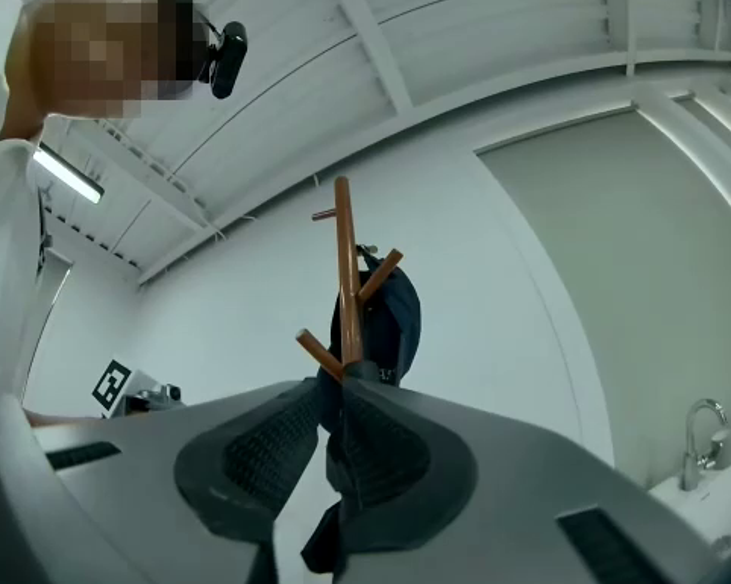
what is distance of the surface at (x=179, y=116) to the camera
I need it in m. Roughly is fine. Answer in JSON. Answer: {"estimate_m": 0.96}
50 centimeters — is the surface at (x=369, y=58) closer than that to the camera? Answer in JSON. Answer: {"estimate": false}
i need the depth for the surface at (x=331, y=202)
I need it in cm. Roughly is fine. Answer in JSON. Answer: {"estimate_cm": 134}
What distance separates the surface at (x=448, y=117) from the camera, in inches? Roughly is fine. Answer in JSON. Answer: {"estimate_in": 49}
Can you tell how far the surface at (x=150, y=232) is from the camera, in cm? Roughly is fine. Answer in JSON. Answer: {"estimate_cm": 176}
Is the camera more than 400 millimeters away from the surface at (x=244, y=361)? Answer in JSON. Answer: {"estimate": true}
